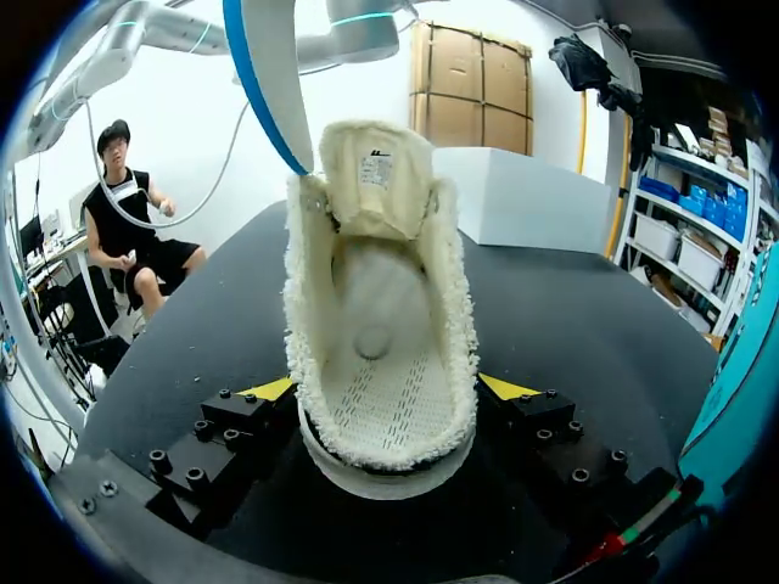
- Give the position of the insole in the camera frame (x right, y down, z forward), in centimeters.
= [-0.1, 4.9, 11.0]
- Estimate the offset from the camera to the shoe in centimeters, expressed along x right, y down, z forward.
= [1.1, 2.9, 14.1]
